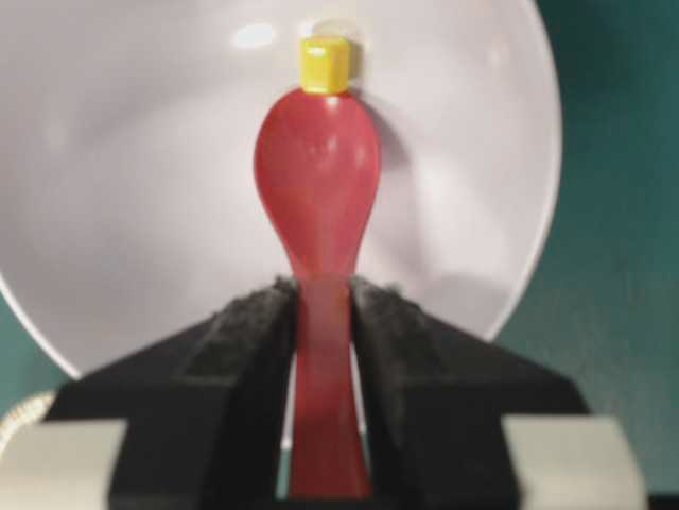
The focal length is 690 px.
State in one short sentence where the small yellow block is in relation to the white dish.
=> The yellow block is in the white dish.
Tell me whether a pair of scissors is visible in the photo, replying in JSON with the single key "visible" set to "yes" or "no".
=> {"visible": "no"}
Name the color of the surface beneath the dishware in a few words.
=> Dark green
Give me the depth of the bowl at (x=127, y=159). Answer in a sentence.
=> The bowl at (x=127, y=159) lies at roughly 21.7 cm from the camera.
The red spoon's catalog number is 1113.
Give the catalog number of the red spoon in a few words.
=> Catalog number 1113
